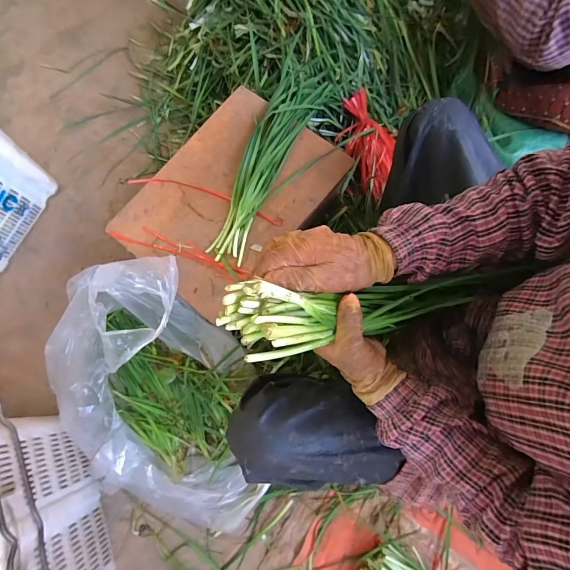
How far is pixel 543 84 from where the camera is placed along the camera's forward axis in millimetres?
716

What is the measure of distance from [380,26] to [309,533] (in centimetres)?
120.6

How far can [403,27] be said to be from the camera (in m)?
0.880

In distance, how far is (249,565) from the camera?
766 mm

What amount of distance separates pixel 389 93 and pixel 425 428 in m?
0.839

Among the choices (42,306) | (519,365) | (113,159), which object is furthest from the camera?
(113,159)

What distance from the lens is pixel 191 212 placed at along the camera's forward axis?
71.8cm

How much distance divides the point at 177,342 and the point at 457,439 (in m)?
0.587

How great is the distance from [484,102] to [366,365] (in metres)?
0.788

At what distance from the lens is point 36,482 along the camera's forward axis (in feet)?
2.184

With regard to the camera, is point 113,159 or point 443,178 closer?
point 443,178

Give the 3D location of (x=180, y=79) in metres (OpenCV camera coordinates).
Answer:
(-0.333, -0.654, 1.088)

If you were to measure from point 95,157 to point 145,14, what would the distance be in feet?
1.779

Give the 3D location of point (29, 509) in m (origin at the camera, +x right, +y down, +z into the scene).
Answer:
(-0.457, 0.402, 0.612)

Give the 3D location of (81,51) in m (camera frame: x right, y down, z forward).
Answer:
(-0.718, -0.822, 1.206)

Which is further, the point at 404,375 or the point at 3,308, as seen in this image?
the point at 3,308

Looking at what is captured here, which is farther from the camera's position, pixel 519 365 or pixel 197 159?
pixel 197 159

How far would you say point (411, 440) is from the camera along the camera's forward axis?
0.375 metres

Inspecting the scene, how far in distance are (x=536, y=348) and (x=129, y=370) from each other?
868 millimetres

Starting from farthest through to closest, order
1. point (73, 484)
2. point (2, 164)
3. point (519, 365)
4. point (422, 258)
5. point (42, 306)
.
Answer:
point (42, 306) → point (2, 164) → point (73, 484) → point (422, 258) → point (519, 365)

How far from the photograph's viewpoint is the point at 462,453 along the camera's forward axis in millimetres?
362

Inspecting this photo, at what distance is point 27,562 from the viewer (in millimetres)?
567

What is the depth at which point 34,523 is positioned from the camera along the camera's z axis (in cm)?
60.9
